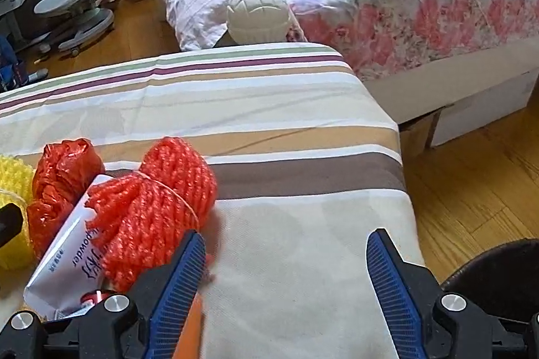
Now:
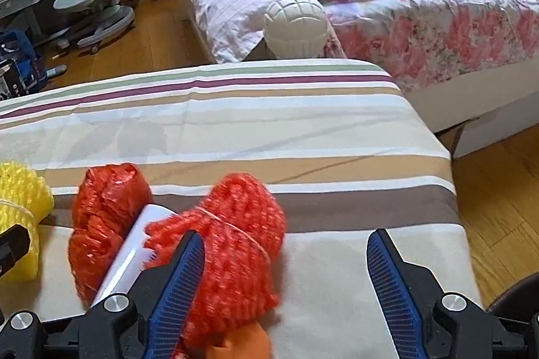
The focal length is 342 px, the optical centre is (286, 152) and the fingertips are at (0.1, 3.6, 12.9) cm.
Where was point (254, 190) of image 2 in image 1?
[182, 150]
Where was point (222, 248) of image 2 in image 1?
[149, 203]
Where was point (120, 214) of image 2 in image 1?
[73, 184]
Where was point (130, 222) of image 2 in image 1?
[81, 191]
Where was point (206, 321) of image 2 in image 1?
[131, 269]
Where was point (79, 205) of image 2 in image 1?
[38, 177]
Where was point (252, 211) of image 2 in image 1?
[178, 169]
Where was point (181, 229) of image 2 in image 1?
[117, 190]
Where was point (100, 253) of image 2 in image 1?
[51, 216]
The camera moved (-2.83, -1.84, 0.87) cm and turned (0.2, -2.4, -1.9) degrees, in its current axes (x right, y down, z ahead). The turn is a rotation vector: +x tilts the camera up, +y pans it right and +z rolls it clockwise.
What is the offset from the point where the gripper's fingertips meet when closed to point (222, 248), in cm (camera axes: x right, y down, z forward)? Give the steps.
Match in image 1: (149, 203)
Lens distortion: too large to triangulate
Depth by eye ~ 13.3 cm
Right of the camera ~ -2.6 cm
Down from the camera ~ 3.9 cm
From the fingertips = (right, down, depth) - fingertips = (-2.6, 3.9, 13.3) - (0.1, 3.6, 12.9) = (-2.7, 0.3, 0.4) cm
Is that point where the fingertips would close? maybe
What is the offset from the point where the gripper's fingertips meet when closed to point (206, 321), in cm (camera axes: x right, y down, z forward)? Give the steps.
Match in image 1: (131, 269)
Lens distortion: too large to triangulate
Depth by eye ~ 11.9 cm
Right of the camera ~ -3.1 cm
Down from the camera ~ 6.6 cm
From the fingertips = (right, down, depth) - fingertips = (-3.1, 6.6, 11.9) - (0.1, 3.6, 12.9) = (-3.2, 3.0, -1.0) cm
Is that point where the fingertips would close? no
